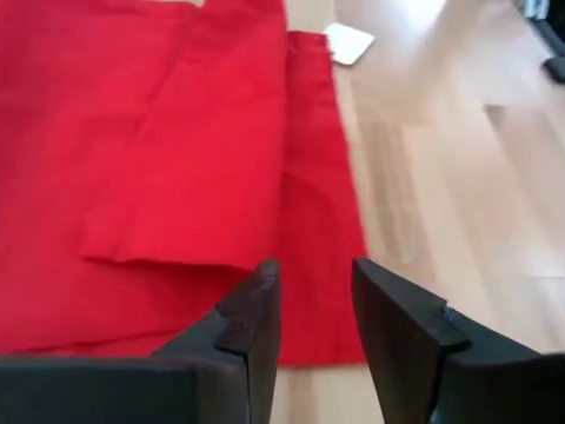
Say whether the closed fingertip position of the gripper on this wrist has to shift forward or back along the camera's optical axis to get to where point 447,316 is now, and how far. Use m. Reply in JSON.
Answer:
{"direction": "back", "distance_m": 0.038}

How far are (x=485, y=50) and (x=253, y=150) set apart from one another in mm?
237

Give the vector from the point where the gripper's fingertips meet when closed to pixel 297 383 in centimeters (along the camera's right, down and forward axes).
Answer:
(-0.4, 4.3, 3.0)

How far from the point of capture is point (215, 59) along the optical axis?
227mm

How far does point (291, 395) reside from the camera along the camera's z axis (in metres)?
0.136

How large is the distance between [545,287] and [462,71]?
17.5cm

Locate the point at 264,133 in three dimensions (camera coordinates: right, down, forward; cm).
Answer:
(-0.9, -4.1, 19.8)

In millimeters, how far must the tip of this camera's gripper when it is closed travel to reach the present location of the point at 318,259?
61

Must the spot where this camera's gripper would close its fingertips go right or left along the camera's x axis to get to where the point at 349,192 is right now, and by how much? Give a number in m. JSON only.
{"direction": "right", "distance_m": 0.025}

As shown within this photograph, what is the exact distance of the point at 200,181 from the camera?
0.576 feet

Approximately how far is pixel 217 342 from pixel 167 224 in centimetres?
10.7

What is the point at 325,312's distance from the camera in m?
0.155

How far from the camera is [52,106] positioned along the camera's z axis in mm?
192

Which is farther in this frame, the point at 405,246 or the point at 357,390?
the point at 405,246

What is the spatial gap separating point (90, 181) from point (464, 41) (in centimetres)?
30.2

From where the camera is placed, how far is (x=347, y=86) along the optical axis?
0.250m

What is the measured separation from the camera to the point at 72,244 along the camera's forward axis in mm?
155

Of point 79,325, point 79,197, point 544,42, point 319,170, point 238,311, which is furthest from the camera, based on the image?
point 544,42

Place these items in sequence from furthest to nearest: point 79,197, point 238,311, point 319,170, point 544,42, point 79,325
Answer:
point 544,42 → point 319,170 → point 79,197 → point 79,325 → point 238,311

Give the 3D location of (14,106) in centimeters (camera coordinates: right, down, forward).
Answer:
(-13.3, -5.2, 18.7)

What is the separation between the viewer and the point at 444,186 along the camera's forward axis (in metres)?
0.210

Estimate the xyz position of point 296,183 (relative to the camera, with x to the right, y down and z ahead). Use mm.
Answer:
(7, -15, 193)

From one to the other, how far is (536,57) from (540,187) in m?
0.159

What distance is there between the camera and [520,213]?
207mm

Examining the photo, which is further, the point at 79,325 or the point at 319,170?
the point at 319,170

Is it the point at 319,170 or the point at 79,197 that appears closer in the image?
the point at 79,197

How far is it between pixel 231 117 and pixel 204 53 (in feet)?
0.182
